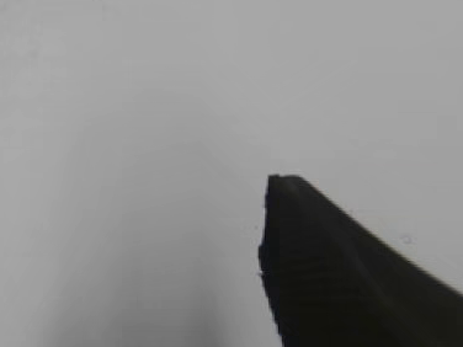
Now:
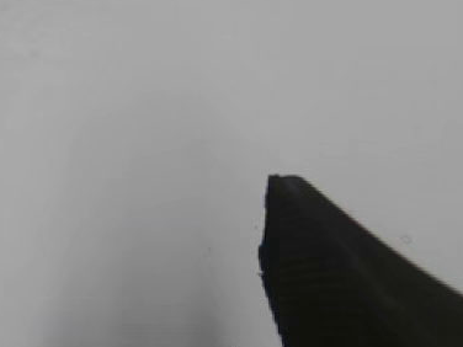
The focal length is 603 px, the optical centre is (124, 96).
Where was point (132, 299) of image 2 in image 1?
[132, 299]
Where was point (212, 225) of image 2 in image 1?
[212, 226]
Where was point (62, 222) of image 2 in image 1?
[62, 222]
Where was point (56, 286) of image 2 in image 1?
[56, 286]
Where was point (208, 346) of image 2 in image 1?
[208, 346]
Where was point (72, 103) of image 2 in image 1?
[72, 104]
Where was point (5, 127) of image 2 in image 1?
[5, 127]
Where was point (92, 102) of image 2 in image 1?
[93, 102]
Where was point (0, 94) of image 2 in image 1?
[1, 94]
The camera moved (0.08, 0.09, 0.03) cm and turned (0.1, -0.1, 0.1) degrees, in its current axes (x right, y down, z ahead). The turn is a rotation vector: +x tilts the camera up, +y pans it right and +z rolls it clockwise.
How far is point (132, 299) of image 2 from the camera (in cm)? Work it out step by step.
Same point in image 1: (132, 299)
Lens distortion: small
Corrected for the turn = (132, 299) rotated by (-0.1, 0.1, -0.1) degrees = (133, 300)
Parallax in x = 133 − 132 = 1 px, too small to triangulate
Estimated depth ≈ 33.8 cm
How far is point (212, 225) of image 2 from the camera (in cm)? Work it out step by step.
Same point in image 1: (212, 226)
Lens distortion: small
Corrected for the turn = (212, 226) rotated by (-0.1, 0.1, -0.1) degrees = (213, 227)
Parallax in y = 227 − 225 = 2 px, too small to triangulate
Estimated depth ≈ 36.6 cm
